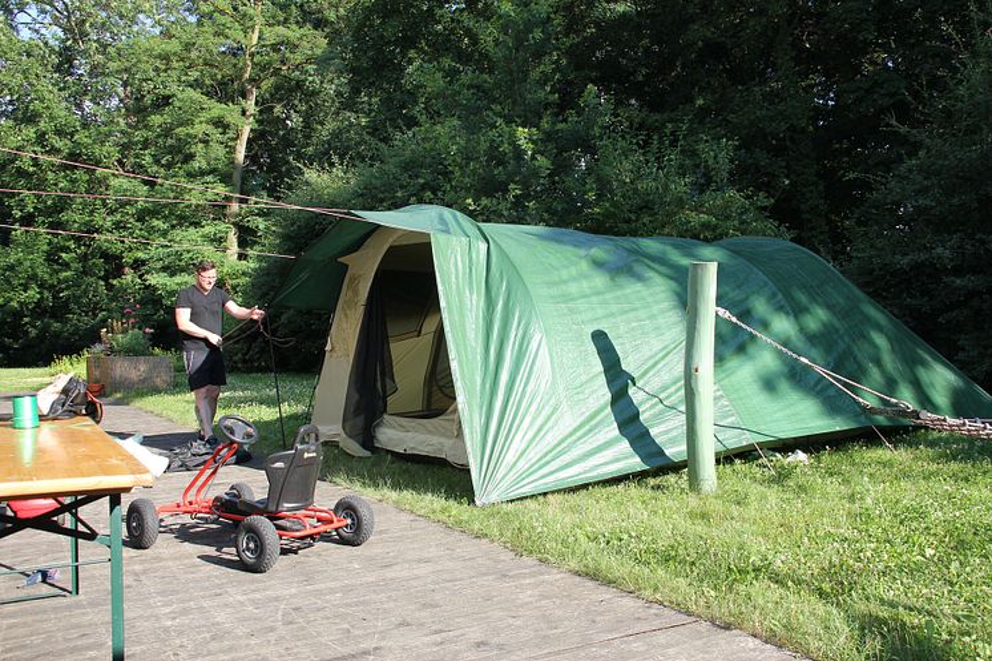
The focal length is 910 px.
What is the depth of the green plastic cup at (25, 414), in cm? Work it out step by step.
Endpoints: (25, 395), (25, 429)
True span ≈ 15.6 cm
Span in the image = 429 - 395 = 34 px
Distance = focal length · true span / span in the image = 910 · 15.6 / 34 = 417.5 cm
